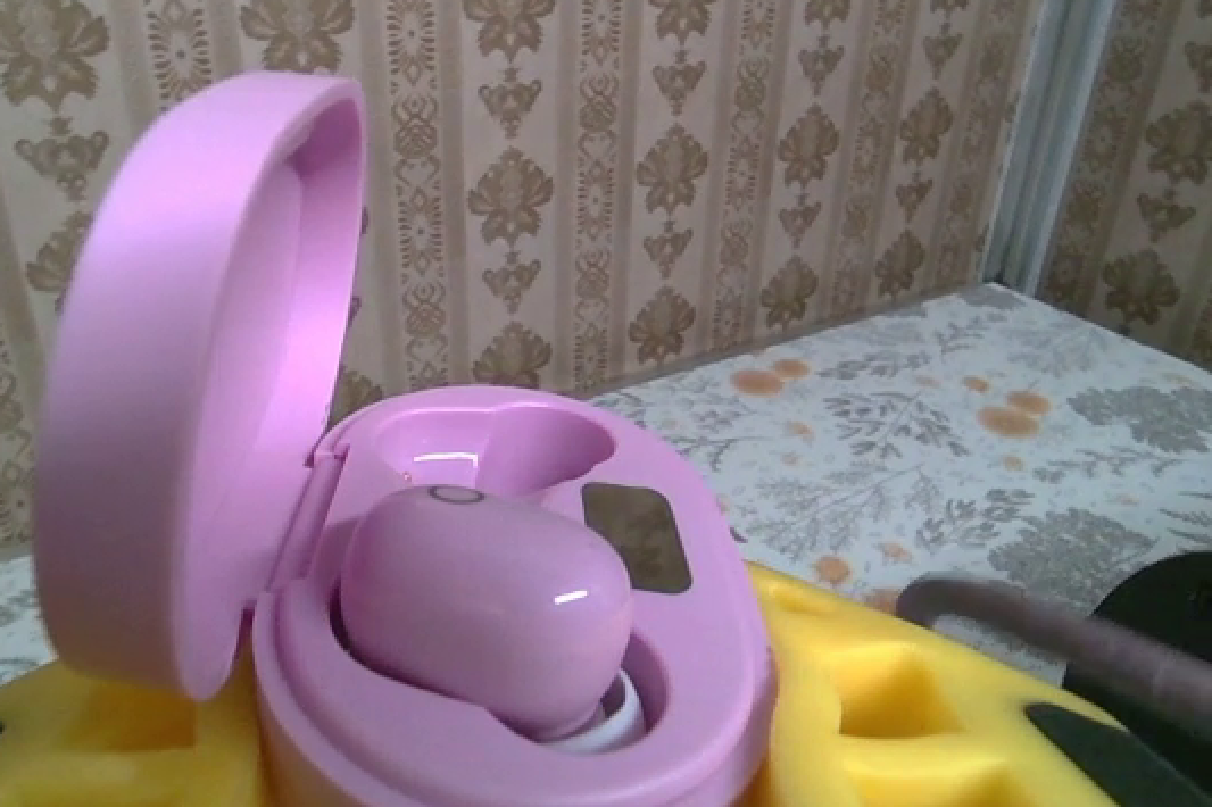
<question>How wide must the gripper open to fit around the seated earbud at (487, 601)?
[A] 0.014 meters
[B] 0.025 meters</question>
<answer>A</answer>
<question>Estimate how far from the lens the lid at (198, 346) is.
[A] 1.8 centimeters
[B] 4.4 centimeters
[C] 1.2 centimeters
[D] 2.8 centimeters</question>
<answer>B</answer>
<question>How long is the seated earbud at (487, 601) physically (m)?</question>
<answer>0.020 meters</answer>
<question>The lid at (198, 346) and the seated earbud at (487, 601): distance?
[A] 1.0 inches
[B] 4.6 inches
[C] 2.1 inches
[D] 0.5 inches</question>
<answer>A</answer>
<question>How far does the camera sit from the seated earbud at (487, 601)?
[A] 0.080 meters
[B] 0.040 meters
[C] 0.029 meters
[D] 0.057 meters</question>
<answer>D</answer>
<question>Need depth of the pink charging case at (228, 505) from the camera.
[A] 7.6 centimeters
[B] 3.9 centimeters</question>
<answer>A</answer>
